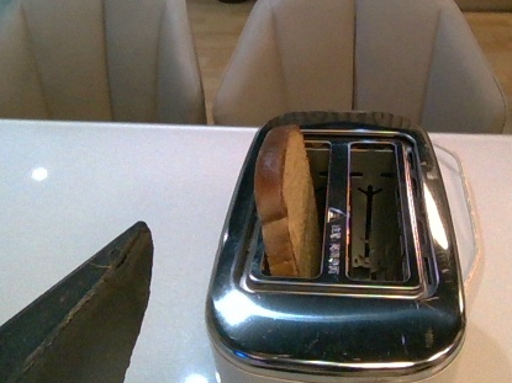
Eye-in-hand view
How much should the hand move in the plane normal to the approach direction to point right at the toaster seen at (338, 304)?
Right: 0.2 in, down: 6.1 in.
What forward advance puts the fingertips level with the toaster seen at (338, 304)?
Approx. 4.6 in.
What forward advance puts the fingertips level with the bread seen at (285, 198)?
Approx. 6.7 in.
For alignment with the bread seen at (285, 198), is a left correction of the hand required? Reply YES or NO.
YES
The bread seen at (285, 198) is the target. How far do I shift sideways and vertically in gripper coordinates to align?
Left: 1.0 in, down: 4.8 in.
